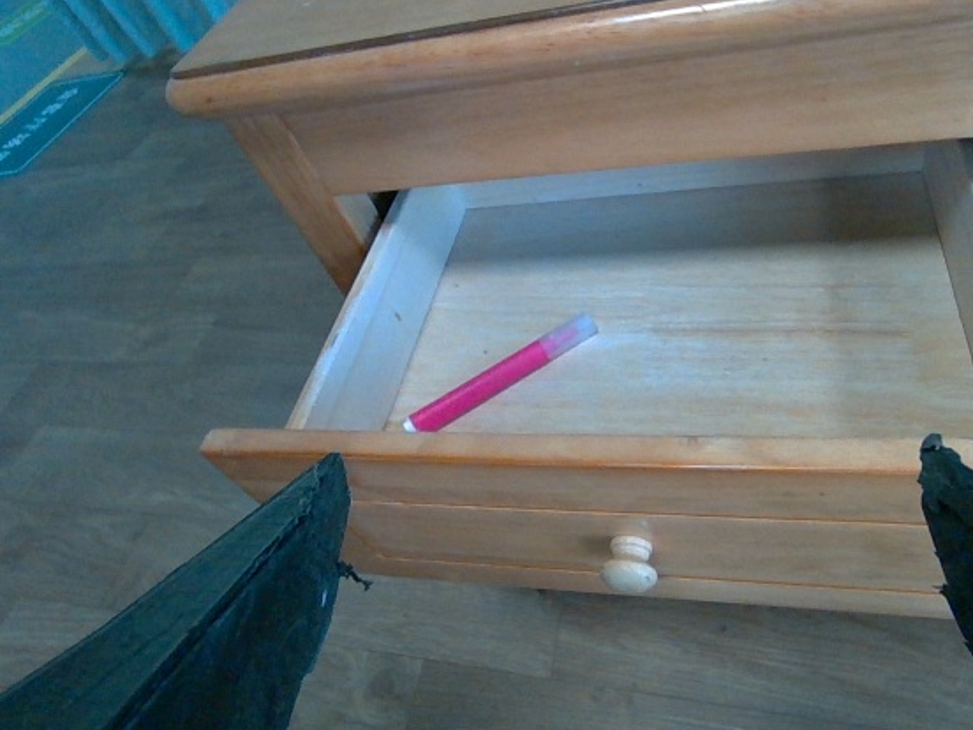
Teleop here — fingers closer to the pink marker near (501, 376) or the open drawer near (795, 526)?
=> The open drawer.
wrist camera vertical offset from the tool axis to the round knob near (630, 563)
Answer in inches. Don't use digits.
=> Down six inches.
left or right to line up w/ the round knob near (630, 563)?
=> Right.
